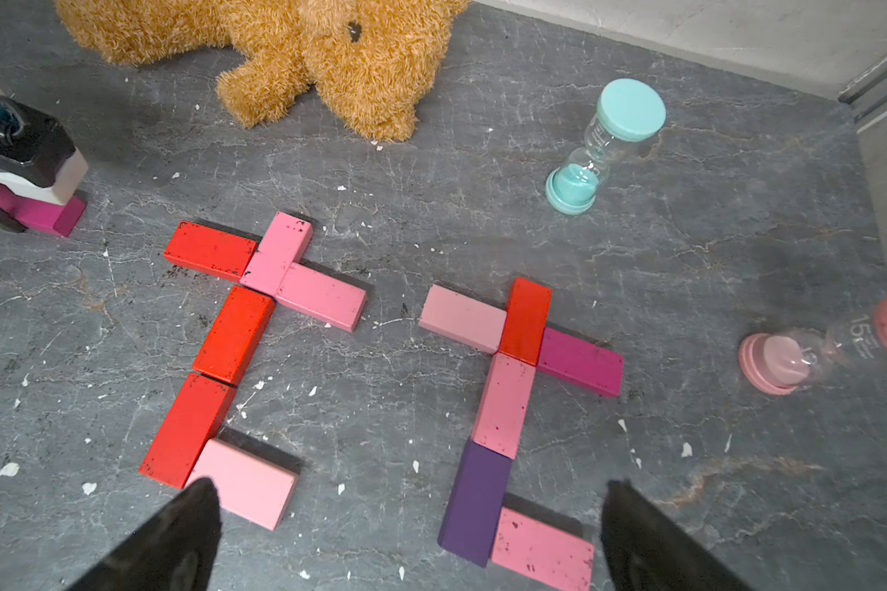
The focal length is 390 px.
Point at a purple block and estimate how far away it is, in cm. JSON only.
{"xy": [475, 499], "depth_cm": 24.3}
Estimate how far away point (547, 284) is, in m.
0.32
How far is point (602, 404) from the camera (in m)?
0.28
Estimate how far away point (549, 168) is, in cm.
35.5
